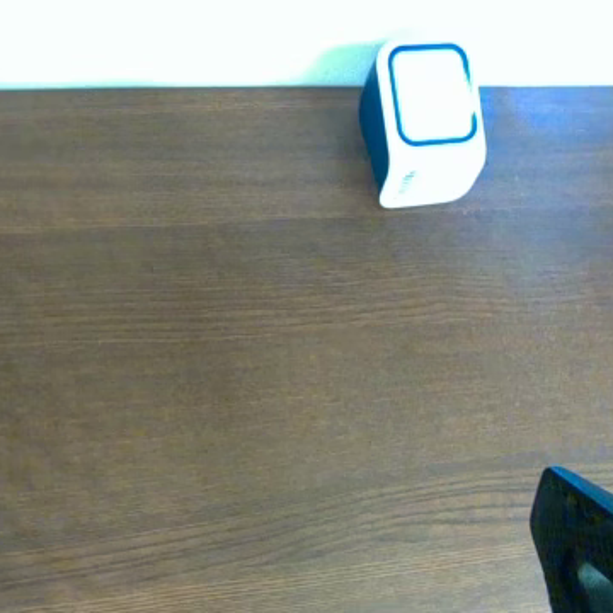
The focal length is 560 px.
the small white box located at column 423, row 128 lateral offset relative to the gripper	Right 13 centimeters.
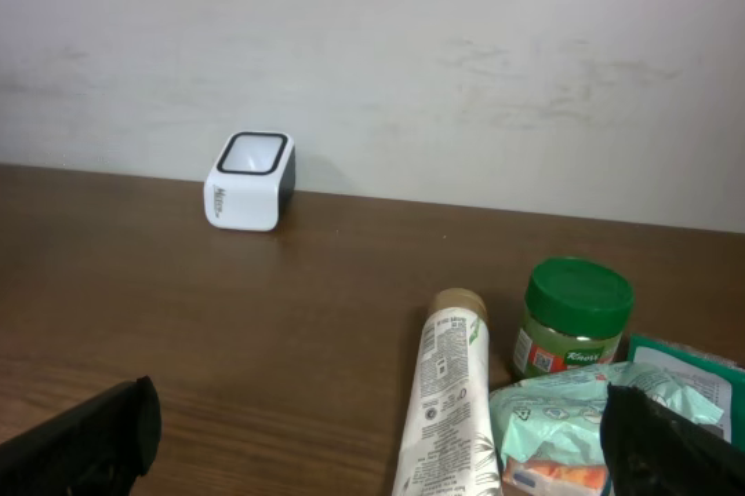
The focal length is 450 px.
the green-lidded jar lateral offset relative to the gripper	Right 14 centimeters.
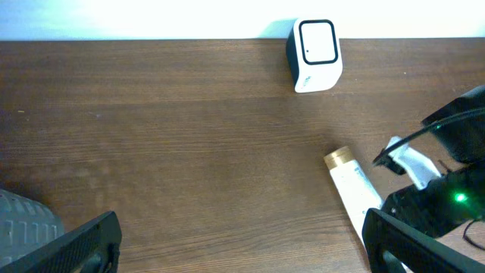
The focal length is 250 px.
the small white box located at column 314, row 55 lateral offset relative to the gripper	Right 13 centimeters.
